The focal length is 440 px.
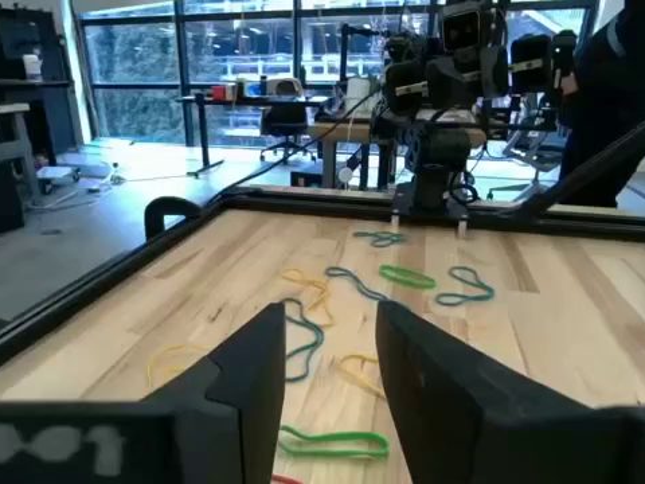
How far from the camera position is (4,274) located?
244.5 centimetres

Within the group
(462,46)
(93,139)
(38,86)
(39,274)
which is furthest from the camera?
(93,139)

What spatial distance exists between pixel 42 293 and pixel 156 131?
279.2 cm

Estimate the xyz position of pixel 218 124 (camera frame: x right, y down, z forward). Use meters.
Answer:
(-1.043, -1.171, 4.296)

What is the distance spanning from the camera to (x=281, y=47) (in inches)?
157.30

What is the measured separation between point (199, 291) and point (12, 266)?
269.7 centimetres

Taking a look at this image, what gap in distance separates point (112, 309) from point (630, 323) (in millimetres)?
545

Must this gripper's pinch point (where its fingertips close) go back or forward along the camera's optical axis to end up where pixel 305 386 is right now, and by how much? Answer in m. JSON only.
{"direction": "forward", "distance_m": 0.246}

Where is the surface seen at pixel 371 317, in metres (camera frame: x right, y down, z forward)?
(0.051, 0.080, 0.460)

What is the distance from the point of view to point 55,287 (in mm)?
2321

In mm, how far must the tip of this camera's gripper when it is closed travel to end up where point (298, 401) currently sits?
253

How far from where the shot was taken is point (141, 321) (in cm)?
43.8

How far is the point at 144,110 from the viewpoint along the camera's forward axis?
456.2cm

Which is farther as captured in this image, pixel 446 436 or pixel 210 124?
pixel 210 124

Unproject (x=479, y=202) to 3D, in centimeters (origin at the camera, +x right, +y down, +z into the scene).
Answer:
(28.3, -7.2, 80.9)

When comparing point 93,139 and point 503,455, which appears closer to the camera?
point 503,455

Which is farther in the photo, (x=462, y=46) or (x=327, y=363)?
(x=462, y=46)

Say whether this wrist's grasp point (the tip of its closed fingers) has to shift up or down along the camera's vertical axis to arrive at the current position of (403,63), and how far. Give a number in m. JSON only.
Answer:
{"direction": "up", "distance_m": 0.239}

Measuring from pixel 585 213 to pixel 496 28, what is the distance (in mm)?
385

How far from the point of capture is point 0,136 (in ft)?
11.02

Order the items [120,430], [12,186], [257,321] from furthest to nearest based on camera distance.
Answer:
[12,186]
[257,321]
[120,430]

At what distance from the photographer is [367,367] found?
38.2 centimetres

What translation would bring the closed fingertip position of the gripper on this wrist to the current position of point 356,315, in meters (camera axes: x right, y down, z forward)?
(0.032, 0.058, 0.355)

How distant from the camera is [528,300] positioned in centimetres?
50.3

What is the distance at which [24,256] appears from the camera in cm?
269.7

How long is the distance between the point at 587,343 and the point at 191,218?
561 mm

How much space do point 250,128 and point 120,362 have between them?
13.357 feet
